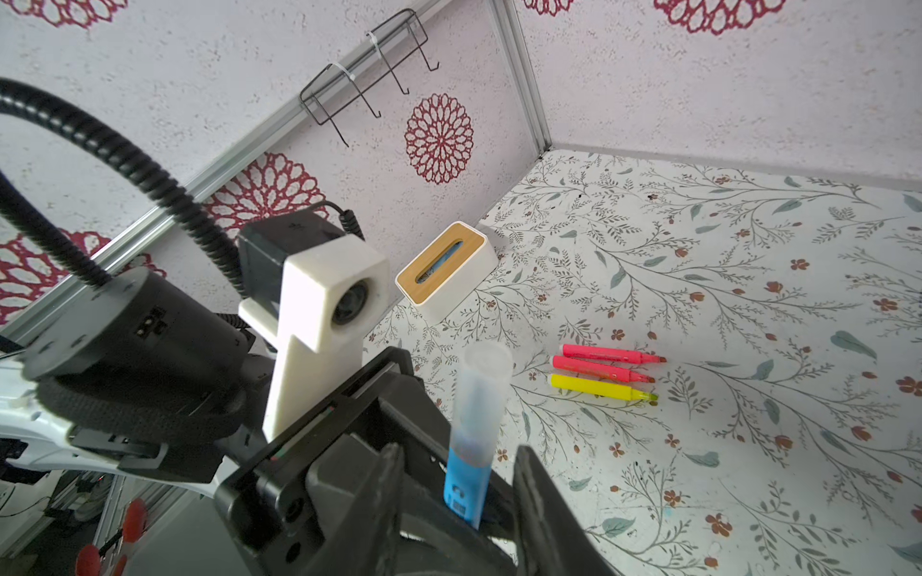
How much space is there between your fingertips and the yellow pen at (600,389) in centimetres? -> 34.7
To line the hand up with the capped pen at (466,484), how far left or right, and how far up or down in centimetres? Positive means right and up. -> (+0.4, -1.5)
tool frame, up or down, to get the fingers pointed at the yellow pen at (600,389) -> down
